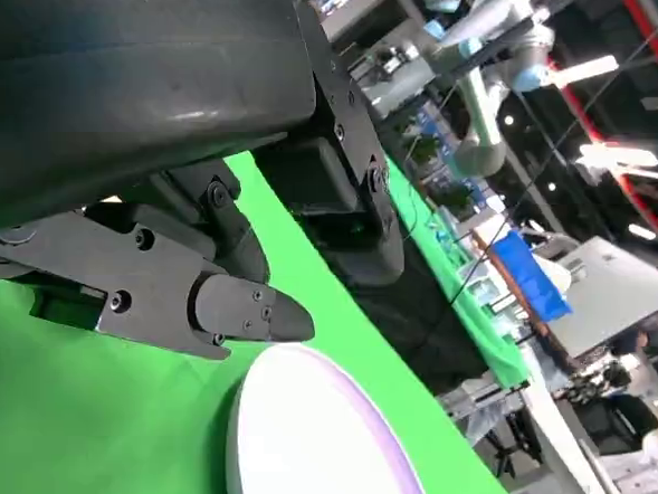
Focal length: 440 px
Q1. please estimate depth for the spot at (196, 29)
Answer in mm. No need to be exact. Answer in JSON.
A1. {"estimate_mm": 69}

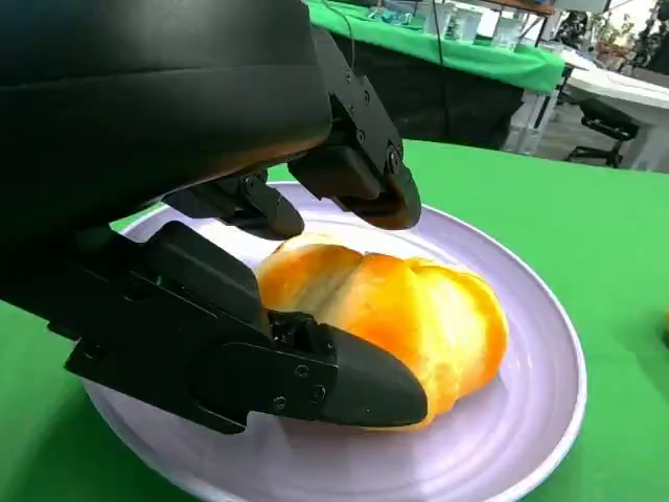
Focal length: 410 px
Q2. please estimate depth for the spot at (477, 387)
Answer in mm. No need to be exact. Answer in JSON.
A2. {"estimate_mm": 150}

